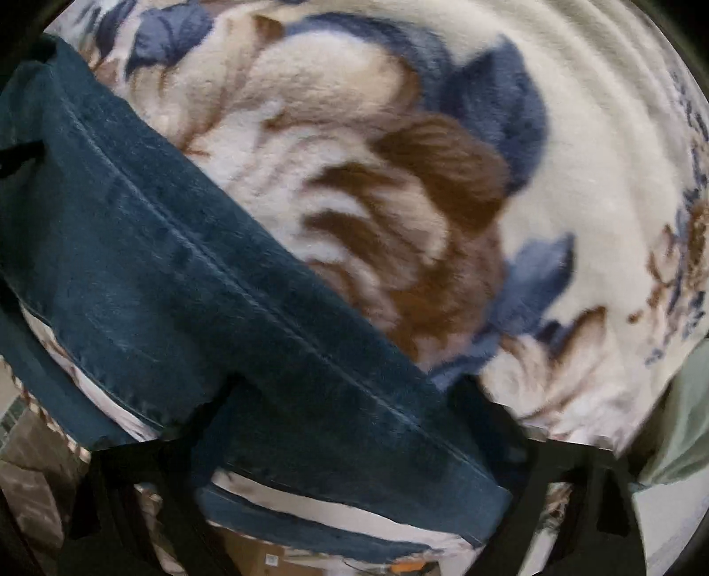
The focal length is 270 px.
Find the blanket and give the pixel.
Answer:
[399,146]

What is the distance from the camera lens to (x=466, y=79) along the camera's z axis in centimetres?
3.9

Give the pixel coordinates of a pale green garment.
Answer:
(678, 434)

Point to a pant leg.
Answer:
(231, 284)
